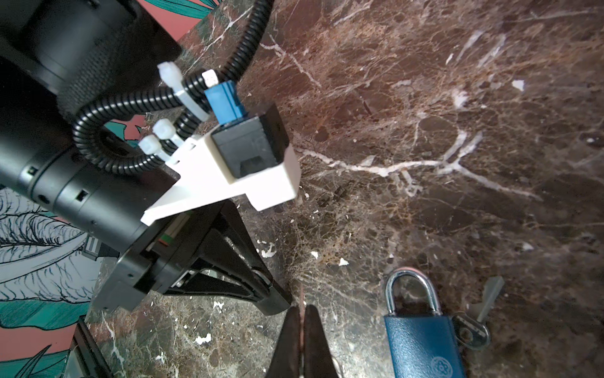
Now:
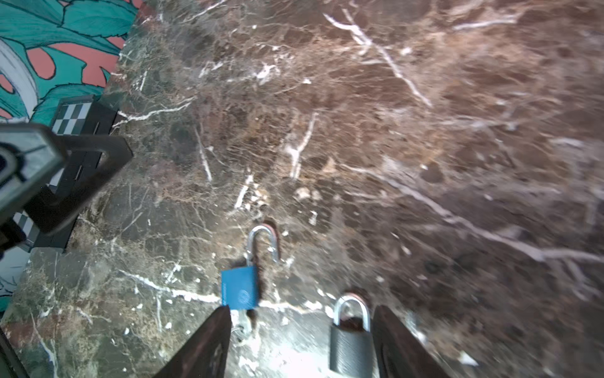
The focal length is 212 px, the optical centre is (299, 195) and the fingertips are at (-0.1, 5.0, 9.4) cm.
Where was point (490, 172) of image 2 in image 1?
[355, 122]
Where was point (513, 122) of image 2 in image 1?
[369, 80]
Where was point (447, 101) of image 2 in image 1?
[330, 79]
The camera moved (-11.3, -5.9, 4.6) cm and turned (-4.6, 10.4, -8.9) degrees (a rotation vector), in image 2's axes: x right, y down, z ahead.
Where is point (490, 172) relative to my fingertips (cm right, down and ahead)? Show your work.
Same point in image 1: (355, 122)
Lens distortion: small
With the camera's turn undone = (355, 122) rotated by (4.6, -10.4, 8.9) degrees = (328, 112)
Disparity in x = 328 − 490 = -162 px
Pixels from centre = 328 − 299 = 29 px
Depth = (focal length × move right − pixels from centre × move ahead) / disparity = (212 × (-11.3) − 29 × 4.6) / (-162) = (-2395.6 − 133.4) / (-162) = -2529 / (-162) = 15.6 cm
Right of the camera = (x − centre x) × depth / focal length = (490 − 299) × 15.6 / 212 = 14.1 cm
Down from the camera = (y − centre y) × depth / focal length = (172 − 195) × 15.6 / 212 = -1.7 cm
Offset = (right, down, depth) − fingertips = (14.1, -1.7, 15.6) − (-0.1, 5.0, 9.4) = (14.2, -6.7, 6.2) cm
Between the fingers? no
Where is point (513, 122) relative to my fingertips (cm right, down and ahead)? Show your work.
Same point in image 1: (369, 80)
Lens distortion: small
With the camera's turn undone = (369, 80) rotated by (4.6, -10.4, 8.9) degrees = (348, 73)
Disparity in x = 348 − 513 = -165 px
Pixels from centre = 348 − 299 = 49 px
Depth = (focal length × move right − pixels from centre × move ahead) / disparity = (212 × (-11.3) − 49 × 4.6) / (-165) = (-2395.6 − 225.4) / (-165) = -2621 / (-165) = 15.9 cm
Right of the camera ≈ 16.1 cm
Down from the camera ≈ -5.2 cm
Offset = (right, down, depth) − fingertips = (16.1, -5.2, 15.9) − (-0.1, 5.0, 9.4) = (16.2, -10.2, 6.5) cm
Between the fingers? no
